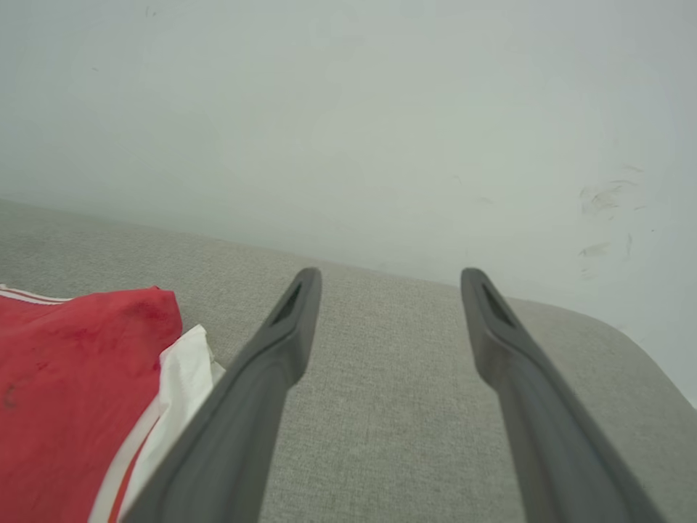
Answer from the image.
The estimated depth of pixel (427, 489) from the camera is 21 centimetres.
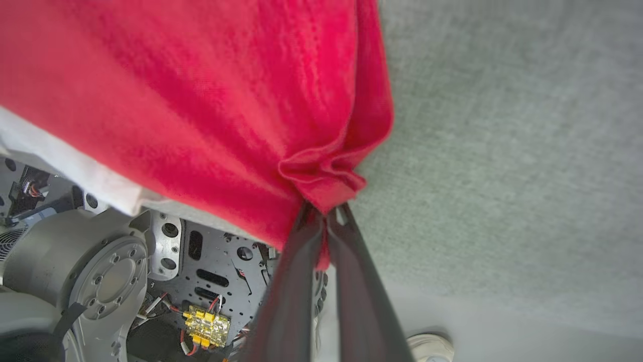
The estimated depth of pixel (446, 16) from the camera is 7 centimetres.
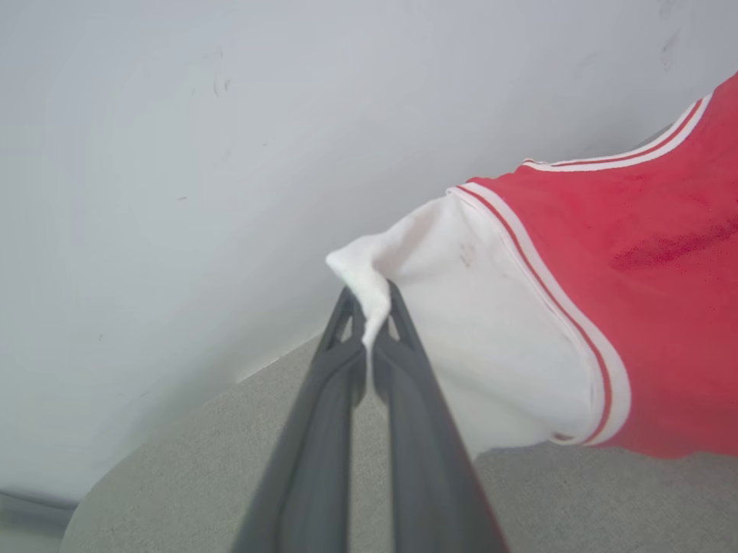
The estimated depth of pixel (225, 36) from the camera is 38 centimetres.
